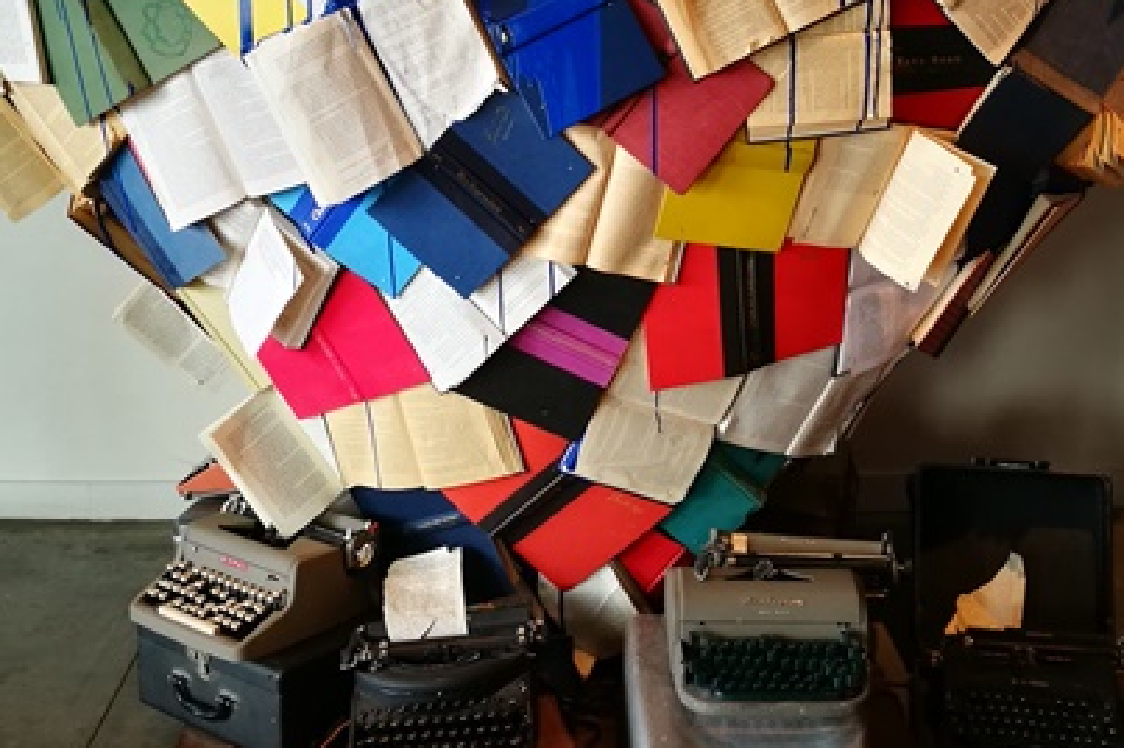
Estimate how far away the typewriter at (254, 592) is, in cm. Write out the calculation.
Opposite edges: (137, 593), (375, 604)
True size: about 39.0 cm
Size in pixels = sqrt((375 - 137)^2 + (604 - 593)^2) = 238 px
Focal length: about 1570 px
Distance = focal length * true size / size in pixels = 1570 * 39.0 / 238 = 257.3 cm
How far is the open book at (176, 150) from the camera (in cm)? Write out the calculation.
Opposite edges: (156, 87), (215, 216)
True size: about 21.9 cm
Size in pixels = sqrt((215 - 156)^2 + (216 - 87)^2) = 142 px
Distance = focal length * true size / size in pixels = 1570 * 21.9 / 142 = 242.1 cm
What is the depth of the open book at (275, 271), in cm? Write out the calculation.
Opposite edges: (298, 234), (245, 353)
True size: about 20.2 cm
Size in pixels = sqrt((298 - 245)^2 + (353 - 234)^2) = 130 px
Distance = focal length * true size / size in pixels = 1570 * 20.2 / 130 = 244.0 cm
